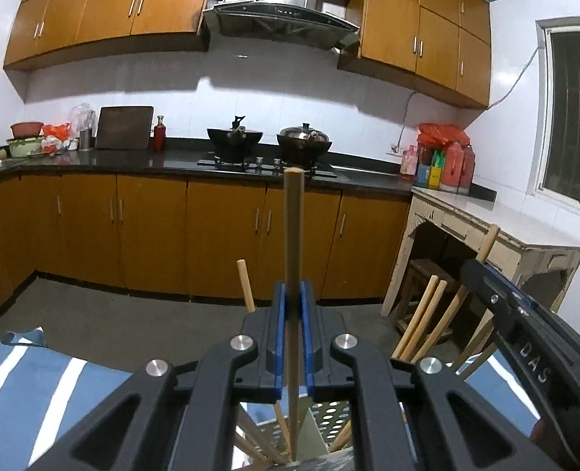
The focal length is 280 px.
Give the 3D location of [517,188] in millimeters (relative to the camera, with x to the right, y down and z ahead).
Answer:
(1477, -281, 1308)

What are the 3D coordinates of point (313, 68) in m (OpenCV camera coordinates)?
(0.153, -1.104, 1.576)

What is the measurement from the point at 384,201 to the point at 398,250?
328 millimetres

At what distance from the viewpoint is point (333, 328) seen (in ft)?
0.299

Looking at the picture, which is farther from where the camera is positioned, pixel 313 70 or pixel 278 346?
pixel 313 70

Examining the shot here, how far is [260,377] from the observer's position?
2.74 inches

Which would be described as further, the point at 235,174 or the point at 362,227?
the point at 362,227

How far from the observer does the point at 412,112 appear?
1779 millimetres

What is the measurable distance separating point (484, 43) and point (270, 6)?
1.616 metres

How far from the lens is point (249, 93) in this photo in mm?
1581

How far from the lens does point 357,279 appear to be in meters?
1.564

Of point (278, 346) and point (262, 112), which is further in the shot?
point (262, 112)

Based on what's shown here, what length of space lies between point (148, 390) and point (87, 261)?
5.400ft

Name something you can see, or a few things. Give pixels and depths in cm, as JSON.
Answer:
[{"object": "upright wooden utensil handle", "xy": [294, 235], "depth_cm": 9.8}]

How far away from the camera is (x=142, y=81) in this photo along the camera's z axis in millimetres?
1420

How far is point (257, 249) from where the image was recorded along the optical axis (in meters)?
1.384

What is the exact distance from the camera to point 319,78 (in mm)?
1608

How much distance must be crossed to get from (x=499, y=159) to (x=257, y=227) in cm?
168.7
